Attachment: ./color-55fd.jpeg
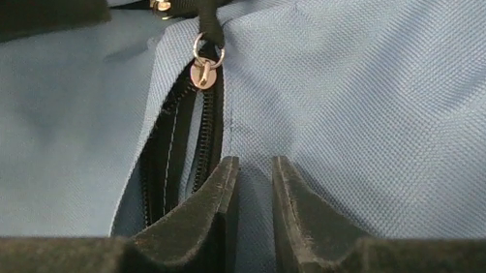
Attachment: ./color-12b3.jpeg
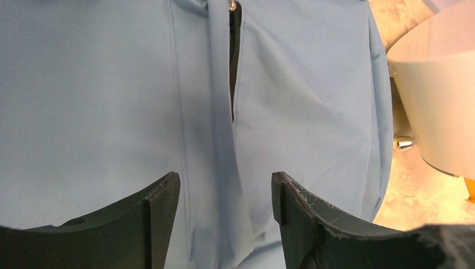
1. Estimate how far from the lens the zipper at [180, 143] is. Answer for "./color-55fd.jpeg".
Depth: 6.0 inches.
